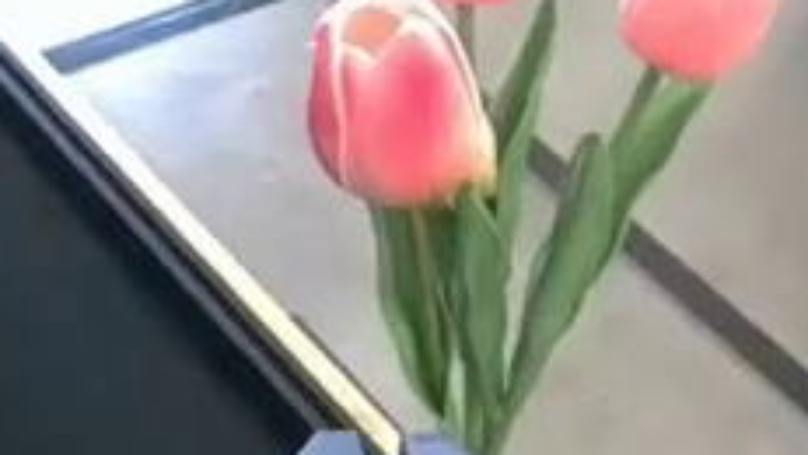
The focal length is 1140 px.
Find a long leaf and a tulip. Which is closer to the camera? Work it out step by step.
Long leaf: pixel (585, 232), depth ≈ 29.6 cm
Tulip: pixel (397, 117), depth ≈ 22.0 cm
Comparison: 22.0 < 29.6
Answer: tulip
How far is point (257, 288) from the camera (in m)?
0.575
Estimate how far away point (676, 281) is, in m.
1.802
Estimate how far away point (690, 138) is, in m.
2.029
